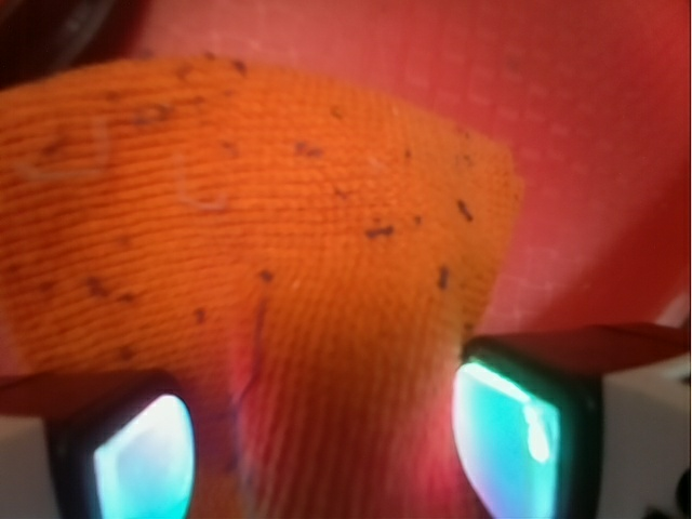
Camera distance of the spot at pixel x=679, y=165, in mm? Maybe 98 millimeters.
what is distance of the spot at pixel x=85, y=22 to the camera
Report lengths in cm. 6.1 centimeters.
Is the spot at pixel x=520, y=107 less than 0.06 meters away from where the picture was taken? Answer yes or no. no
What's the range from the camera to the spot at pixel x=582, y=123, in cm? Estimated at 9.1 centimeters.
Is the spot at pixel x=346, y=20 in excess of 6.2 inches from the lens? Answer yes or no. no
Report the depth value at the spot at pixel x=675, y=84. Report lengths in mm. Close to 97 millimeters.
